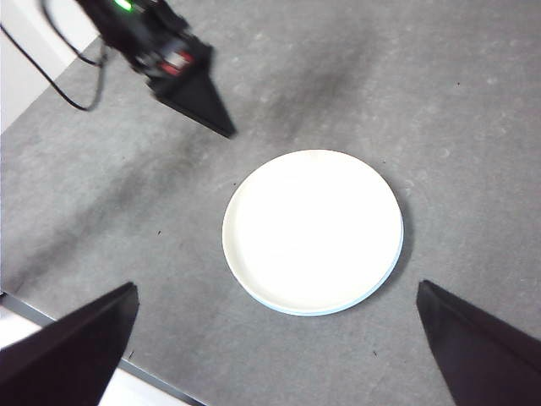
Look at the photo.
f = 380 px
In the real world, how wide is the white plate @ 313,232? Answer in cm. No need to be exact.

~20 cm.

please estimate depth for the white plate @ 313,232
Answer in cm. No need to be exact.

~46 cm.

